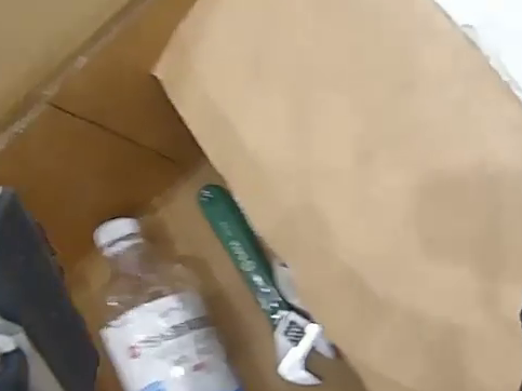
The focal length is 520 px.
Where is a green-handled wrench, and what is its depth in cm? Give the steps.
Pixel: (296, 334)
Opposite edges: (217, 185), (316, 382)
Span in the image = sqrt((316 - 217)^2 + (382 - 185)^2) = 220 px
Real span ≈ 15.2 cm
Distance = focal length * real span / span in the image = 520 * 15.2 / 220 = 35.9 cm
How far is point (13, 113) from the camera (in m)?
0.234
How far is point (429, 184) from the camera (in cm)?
20.8
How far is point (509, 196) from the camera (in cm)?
19.3
